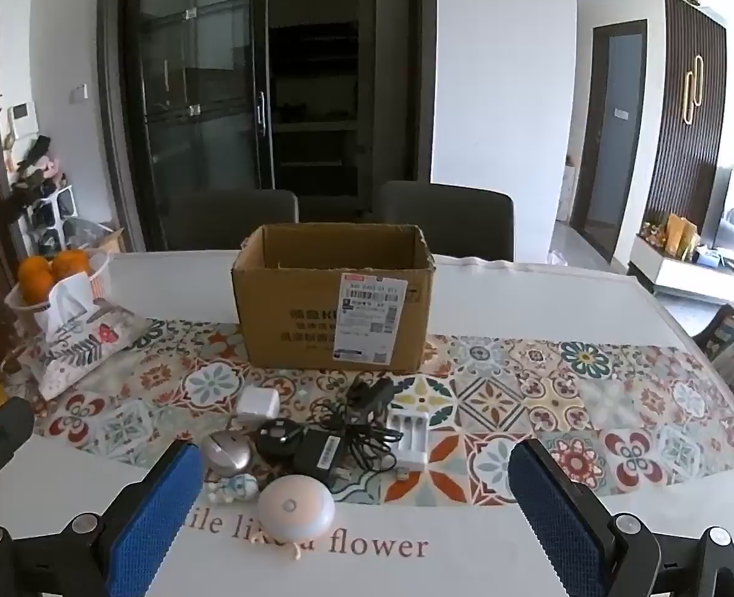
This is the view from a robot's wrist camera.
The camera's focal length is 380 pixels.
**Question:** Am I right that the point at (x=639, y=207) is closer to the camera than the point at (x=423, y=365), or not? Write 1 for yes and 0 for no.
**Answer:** 0

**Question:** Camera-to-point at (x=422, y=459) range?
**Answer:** 36.6 centimeters.

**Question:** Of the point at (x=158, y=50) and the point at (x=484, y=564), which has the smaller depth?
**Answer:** The point at (x=484, y=564).

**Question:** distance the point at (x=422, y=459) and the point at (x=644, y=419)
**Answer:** 34.4 centimeters.

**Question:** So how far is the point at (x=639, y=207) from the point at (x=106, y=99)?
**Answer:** 347.5 centimeters.

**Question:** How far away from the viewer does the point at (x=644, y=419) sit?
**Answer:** 41.7 centimeters.

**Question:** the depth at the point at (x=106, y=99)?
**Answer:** 137.6 centimeters.

